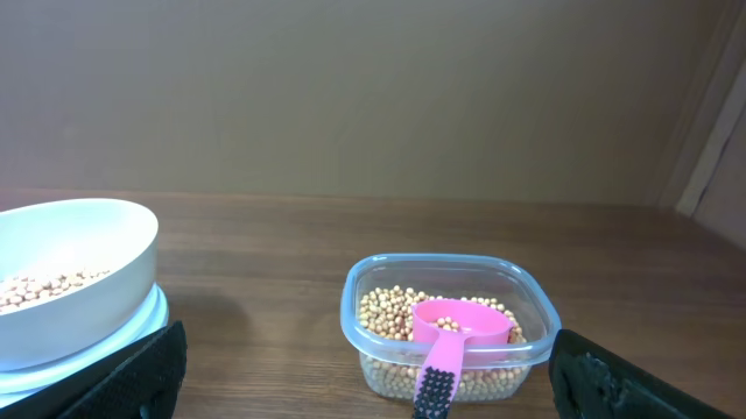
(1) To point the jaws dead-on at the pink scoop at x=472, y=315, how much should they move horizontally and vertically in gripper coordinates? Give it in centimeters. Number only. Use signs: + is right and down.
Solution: [8.7, 14.5]
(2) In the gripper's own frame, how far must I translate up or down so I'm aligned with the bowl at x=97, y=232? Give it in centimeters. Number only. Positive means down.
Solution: 9.6
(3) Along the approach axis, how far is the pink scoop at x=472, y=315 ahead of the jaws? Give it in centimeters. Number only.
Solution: 18.3
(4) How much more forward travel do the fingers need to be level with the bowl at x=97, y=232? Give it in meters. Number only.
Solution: 0.240
